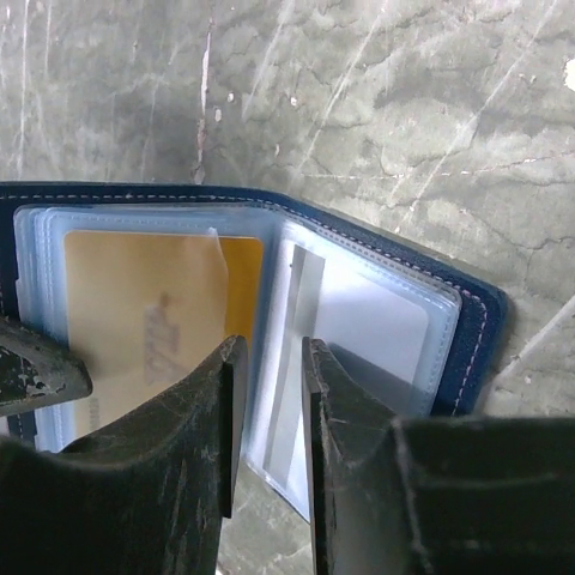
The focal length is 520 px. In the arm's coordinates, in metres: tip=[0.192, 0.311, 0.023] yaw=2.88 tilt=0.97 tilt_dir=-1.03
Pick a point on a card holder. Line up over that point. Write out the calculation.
Card holder: at (230, 260)
Where the gripper would land: (315, 335)
Error right in the picture ~ -0.013 m
Error up in the picture ~ 0.025 m
Picture right, in the arm's axes = (cos(yaw), sin(yaw)) = (cos(2.88), sin(2.88)) = (-0.966, 0.259)
Picture up, in the arm's axes = (-sin(yaw), cos(yaw)) = (-0.259, -0.966)
Move = error right * picture right + error up * picture up = -0.013 * (-0.966, 0.259) + 0.025 * (-0.259, -0.966) = (0.006, -0.028) m
Goal = tip + move = (0.192, 0.311) + (0.006, -0.028) = (0.198, 0.283) m
Length of the move = sqrt(0.006**2 + (-0.028)**2) = 0.029 m
Lined up to begin with (within 0.02 m)? 0.029 >= 0.02, so no
